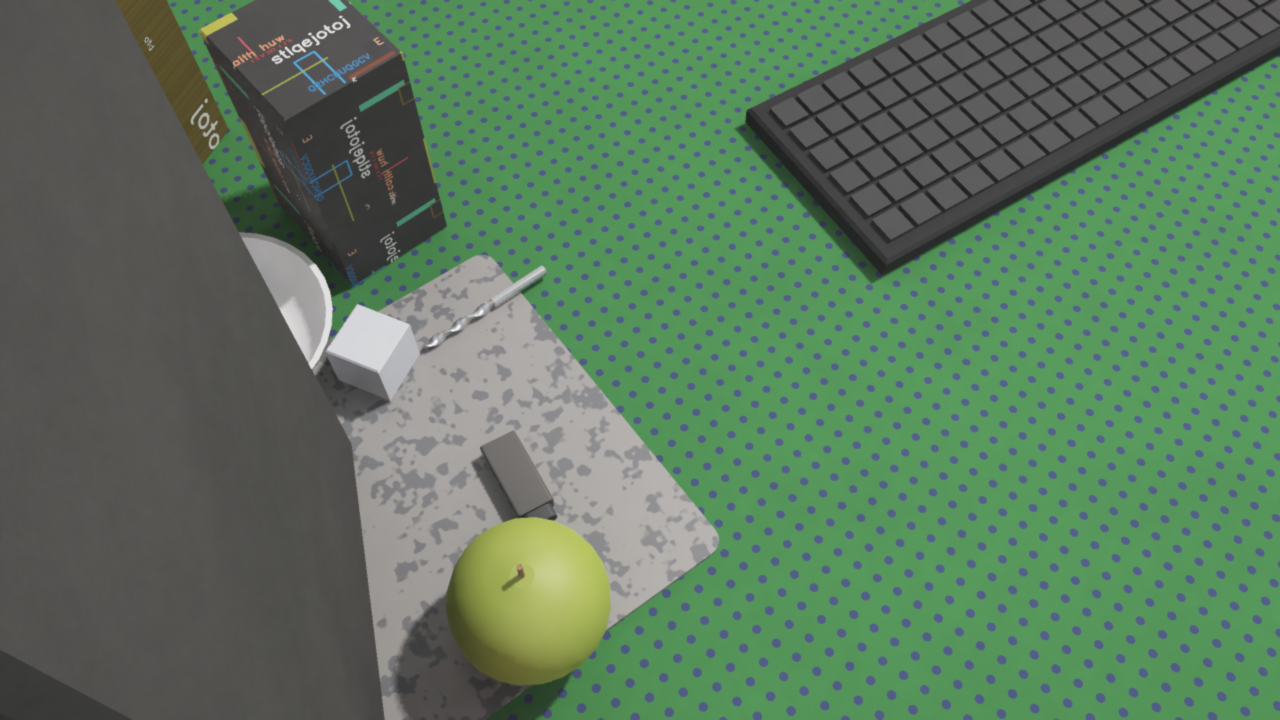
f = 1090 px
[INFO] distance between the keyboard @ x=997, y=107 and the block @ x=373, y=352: 0.38 m
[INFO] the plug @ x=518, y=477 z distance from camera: 0.52 m
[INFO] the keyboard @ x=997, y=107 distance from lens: 0.64 m
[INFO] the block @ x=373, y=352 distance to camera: 0.53 m
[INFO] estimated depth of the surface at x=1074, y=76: 0.65 m
